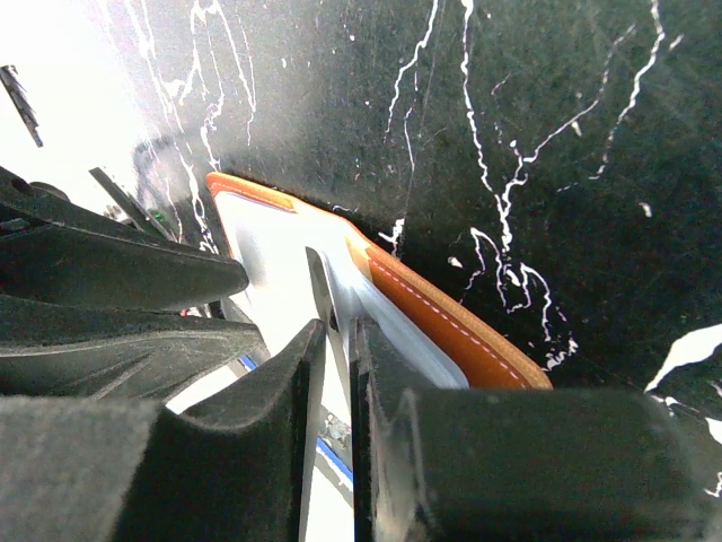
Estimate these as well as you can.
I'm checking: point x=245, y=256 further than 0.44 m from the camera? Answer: nope
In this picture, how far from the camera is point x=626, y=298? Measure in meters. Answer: 0.08 m
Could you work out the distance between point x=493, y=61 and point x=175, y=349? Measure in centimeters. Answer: 13 cm
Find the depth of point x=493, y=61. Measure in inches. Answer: 3 in
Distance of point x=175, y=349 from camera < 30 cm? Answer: yep
